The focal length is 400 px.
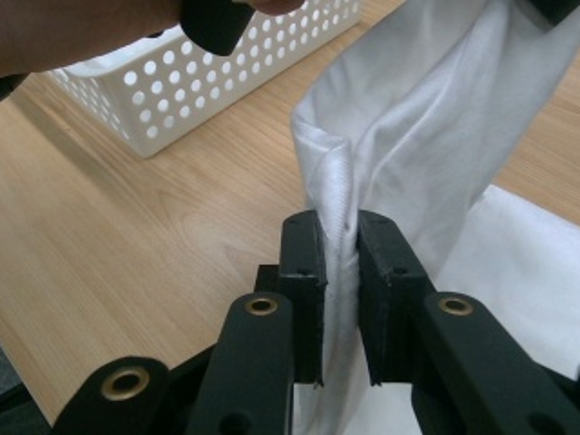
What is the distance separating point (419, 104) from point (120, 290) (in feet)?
0.664

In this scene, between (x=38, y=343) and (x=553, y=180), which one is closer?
(x=38, y=343)

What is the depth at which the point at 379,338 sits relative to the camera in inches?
3.07

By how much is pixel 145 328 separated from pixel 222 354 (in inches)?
7.50

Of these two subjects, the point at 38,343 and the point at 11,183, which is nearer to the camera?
the point at 38,343

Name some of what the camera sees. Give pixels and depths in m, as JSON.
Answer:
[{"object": "cloth", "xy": [408, 136], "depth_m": 0.137}]

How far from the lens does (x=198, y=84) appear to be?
297 mm

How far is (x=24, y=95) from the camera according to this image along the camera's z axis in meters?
0.365

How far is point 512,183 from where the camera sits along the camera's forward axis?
275 millimetres

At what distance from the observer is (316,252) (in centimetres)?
8.4

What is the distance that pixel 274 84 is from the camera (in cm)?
35.5

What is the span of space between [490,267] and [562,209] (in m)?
0.078

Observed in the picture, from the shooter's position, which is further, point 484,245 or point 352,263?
point 484,245

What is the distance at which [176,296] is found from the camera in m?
0.239

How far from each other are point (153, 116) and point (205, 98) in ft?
0.154

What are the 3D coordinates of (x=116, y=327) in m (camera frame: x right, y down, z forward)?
(-0.100, 0.063, 0.230)

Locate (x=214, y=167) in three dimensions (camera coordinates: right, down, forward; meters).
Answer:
(-0.056, -0.038, 0.299)

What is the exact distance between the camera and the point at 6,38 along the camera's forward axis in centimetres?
10.9
